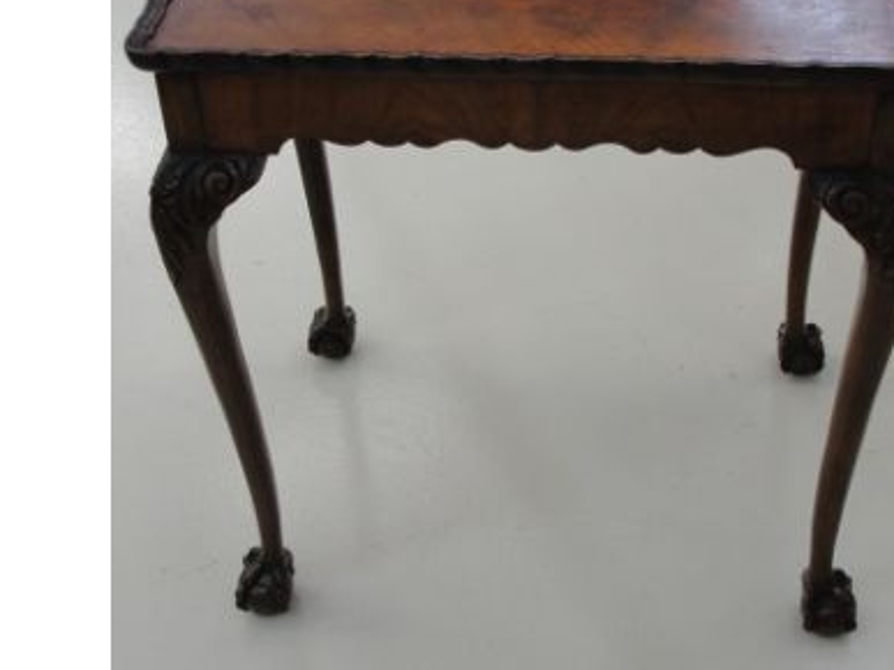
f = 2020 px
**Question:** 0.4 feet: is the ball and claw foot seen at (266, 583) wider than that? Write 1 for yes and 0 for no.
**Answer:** 0

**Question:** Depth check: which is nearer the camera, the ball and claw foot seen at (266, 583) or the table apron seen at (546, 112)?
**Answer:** The table apron sits closer.

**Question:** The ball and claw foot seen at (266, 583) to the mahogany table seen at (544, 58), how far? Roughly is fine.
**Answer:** Roughly 2 feet in a straight line.

